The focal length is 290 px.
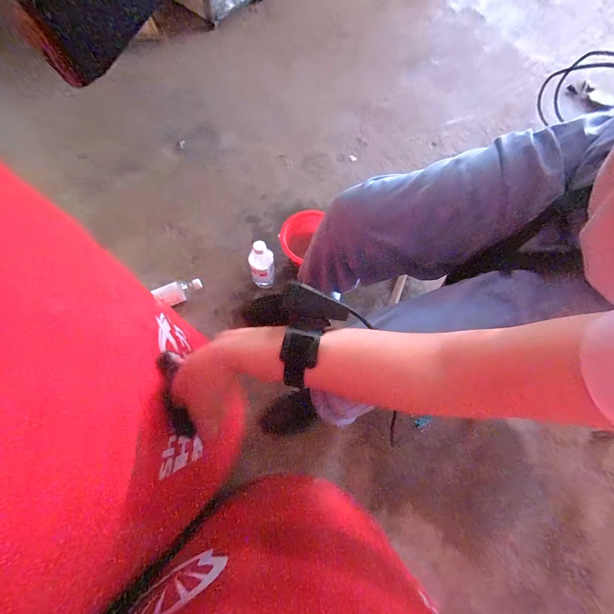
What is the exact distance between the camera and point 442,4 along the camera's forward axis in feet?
5.748

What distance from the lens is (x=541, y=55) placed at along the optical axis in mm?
1862

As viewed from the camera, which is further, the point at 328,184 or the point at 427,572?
the point at 328,184

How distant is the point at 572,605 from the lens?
2.482ft

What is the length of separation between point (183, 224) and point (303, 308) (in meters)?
0.520

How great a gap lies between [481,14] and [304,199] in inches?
72.77

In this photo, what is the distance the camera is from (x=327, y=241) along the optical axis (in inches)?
20.98

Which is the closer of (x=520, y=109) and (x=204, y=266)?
(x=204, y=266)

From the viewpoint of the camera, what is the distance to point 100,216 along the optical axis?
3.004ft

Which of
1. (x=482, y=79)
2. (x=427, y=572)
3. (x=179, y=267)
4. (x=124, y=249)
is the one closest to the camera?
(x=427, y=572)

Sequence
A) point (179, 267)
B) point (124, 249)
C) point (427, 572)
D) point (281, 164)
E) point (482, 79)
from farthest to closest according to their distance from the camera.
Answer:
point (482, 79) → point (281, 164) → point (179, 267) → point (124, 249) → point (427, 572)

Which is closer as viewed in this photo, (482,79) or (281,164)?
(281,164)

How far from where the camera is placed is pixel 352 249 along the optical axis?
1.705 feet

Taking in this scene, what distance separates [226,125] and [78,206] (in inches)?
23.99

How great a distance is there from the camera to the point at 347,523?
31.81 inches

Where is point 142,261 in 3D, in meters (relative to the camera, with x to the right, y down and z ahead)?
(-0.536, -0.149, 0.960)

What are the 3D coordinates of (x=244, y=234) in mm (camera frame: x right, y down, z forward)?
(-238, -277, 1127)

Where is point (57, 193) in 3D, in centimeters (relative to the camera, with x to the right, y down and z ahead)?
(-72.7, -33.3, 85.9)

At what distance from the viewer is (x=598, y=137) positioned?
384mm

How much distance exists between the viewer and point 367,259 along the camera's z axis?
51.7 cm

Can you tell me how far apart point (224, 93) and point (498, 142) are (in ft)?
3.298

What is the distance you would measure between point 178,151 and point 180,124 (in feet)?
0.325

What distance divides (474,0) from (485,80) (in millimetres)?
519
